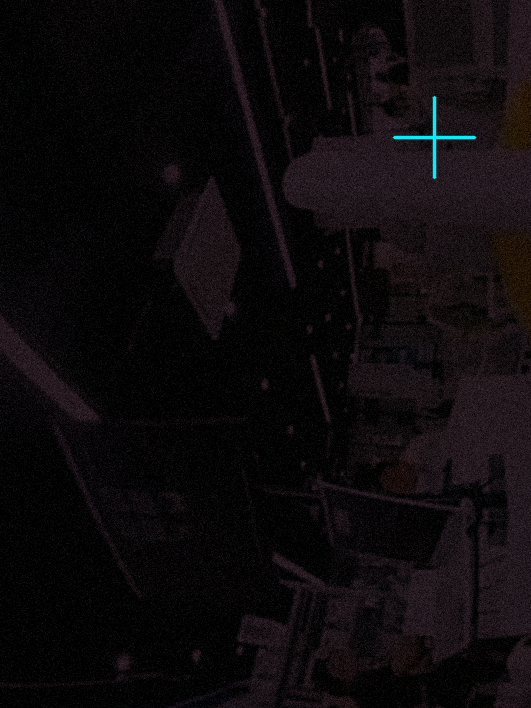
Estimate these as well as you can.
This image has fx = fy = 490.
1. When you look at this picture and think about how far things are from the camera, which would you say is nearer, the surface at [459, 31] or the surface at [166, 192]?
surface at [459, 31]
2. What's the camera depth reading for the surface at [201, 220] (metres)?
3.47
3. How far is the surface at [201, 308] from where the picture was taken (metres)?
3.63
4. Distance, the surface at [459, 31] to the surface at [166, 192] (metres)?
2.58
